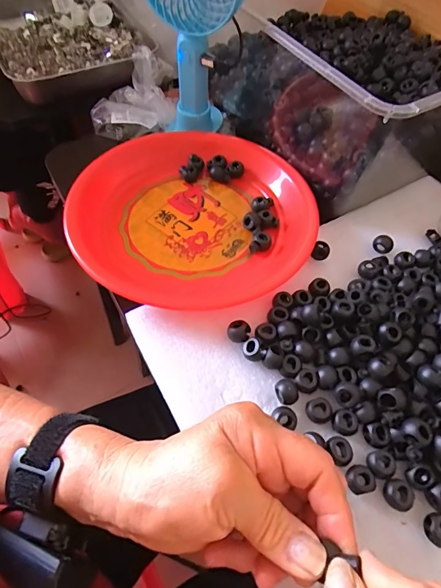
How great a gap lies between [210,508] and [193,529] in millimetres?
15

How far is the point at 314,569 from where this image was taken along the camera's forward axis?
197mm

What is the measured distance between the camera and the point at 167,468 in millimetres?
212

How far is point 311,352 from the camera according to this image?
30.9cm

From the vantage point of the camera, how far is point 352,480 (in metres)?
0.270

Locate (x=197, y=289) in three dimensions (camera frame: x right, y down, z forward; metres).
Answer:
(-0.019, -0.004, 0.317)

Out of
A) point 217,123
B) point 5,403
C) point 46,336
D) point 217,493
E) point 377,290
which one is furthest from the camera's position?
point 46,336

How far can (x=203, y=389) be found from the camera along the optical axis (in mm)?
297

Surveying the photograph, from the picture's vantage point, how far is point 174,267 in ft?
1.139

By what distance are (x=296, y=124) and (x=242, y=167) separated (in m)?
0.070

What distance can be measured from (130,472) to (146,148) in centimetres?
32.1

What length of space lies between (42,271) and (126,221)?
3.117ft

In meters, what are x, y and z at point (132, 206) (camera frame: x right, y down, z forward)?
(-0.089, -0.088, 0.386)

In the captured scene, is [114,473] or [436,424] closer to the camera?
[114,473]

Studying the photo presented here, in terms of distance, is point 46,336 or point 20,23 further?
point 46,336

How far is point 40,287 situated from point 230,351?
41.74 inches

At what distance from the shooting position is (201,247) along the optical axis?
36.3cm

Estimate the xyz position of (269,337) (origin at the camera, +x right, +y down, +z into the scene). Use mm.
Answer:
(38, 33, 309)

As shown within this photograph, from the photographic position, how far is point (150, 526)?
0.206 meters

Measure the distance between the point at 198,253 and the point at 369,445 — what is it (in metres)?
0.200

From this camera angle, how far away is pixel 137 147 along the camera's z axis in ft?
1.346

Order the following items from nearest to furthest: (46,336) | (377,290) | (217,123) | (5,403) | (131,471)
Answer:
(131,471) → (5,403) → (377,290) → (217,123) → (46,336)

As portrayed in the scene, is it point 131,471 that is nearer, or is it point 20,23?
point 131,471
